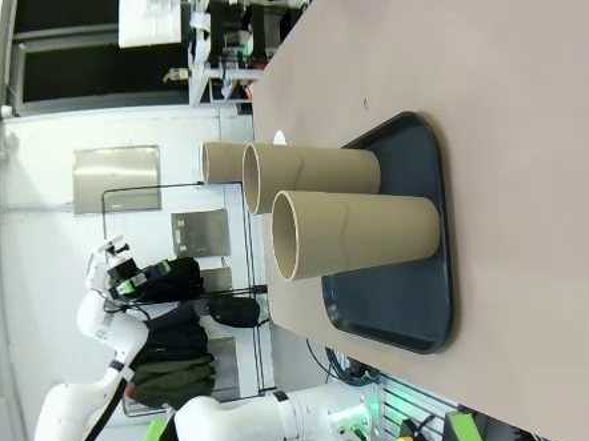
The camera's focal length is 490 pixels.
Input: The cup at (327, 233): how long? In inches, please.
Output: 6.8 inches
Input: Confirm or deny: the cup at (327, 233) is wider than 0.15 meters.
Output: No
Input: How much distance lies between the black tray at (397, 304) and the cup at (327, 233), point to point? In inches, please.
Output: 7.7 inches
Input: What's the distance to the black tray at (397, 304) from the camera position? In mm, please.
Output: 584 millimeters
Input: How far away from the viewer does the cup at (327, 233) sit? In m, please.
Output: 0.428 meters
